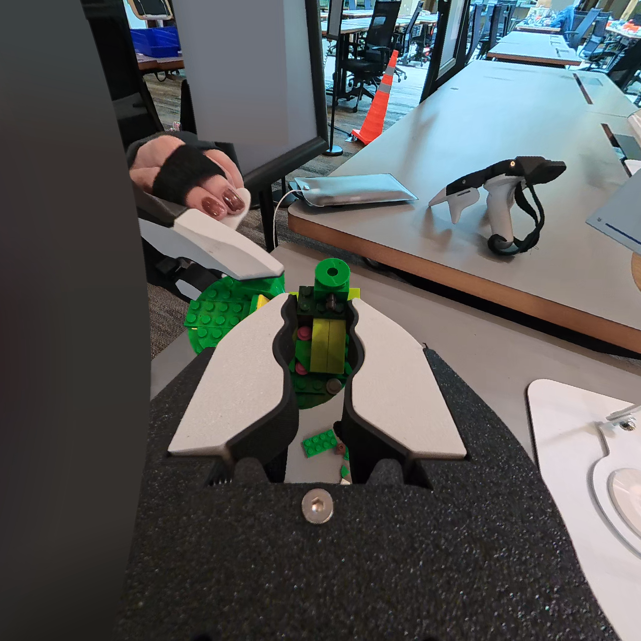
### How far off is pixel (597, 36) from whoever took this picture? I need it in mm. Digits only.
4720

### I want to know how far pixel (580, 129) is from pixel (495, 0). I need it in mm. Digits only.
6847

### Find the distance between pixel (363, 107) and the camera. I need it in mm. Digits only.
3776

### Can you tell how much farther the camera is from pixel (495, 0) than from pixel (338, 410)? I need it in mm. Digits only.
4504

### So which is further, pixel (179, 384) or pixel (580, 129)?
pixel (580, 129)

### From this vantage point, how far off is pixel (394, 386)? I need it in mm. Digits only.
79

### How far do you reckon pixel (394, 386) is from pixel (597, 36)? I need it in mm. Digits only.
8370

